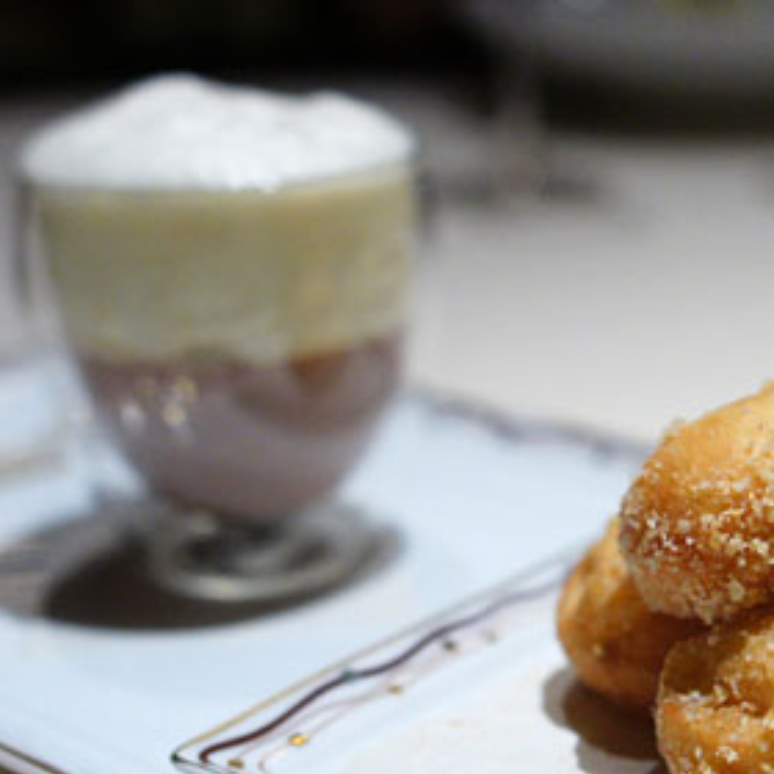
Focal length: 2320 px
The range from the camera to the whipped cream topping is 41.6 cm.
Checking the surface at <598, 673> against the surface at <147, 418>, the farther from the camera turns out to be the surface at <147, 418>.
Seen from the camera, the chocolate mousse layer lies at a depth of 43.2 cm.
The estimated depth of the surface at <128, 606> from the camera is 43.0 cm.
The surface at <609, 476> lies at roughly 47.2 cm from the camera.
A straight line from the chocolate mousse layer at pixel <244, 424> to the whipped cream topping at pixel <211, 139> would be 5.3 cm long.
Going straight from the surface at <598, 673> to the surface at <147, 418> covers 11.9 cm.
